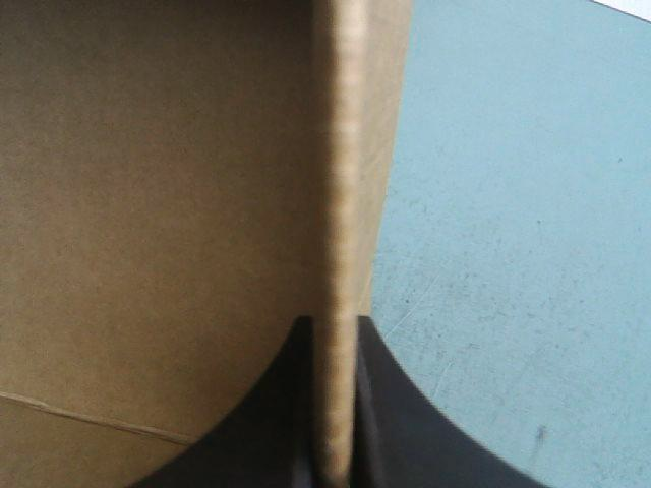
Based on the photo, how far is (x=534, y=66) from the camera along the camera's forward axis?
0.42 m

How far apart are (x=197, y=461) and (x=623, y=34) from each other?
0.49 m

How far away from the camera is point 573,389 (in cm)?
34.4

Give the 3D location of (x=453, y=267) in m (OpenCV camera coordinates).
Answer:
(0.094, 0.035, 0.368)

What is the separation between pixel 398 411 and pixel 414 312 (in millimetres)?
285

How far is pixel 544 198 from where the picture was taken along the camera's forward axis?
388 mm

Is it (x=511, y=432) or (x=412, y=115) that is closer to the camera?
(x=511, y=432)

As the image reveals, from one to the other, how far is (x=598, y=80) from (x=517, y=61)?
6.8 cm

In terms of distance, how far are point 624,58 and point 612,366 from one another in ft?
0.84

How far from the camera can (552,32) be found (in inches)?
17.13

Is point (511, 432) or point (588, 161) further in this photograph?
point (588, 161)

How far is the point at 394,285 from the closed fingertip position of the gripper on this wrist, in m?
0.25

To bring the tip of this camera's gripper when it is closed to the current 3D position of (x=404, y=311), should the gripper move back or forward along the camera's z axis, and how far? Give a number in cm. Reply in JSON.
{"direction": "forward", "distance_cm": 23.4}

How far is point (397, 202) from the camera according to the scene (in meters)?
0.38

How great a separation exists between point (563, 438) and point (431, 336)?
10.4 cm

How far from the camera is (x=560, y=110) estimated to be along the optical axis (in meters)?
0.41

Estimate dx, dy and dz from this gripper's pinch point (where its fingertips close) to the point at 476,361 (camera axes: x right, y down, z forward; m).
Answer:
(0.103, 0.065, 0.225)

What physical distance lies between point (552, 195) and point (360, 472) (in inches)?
14.37

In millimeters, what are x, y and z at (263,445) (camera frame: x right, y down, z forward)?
(-8, 31, 69)

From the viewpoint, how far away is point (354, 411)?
8.1 cm

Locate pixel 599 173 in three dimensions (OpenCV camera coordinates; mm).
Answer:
(215, -37, 396)

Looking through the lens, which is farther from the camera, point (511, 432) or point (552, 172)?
point (552, 172)

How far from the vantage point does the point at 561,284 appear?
0.37m

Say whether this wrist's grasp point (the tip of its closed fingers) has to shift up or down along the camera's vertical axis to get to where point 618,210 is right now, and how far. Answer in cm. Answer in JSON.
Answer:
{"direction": "up", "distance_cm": 3.9}

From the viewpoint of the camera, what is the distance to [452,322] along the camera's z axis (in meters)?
0.35
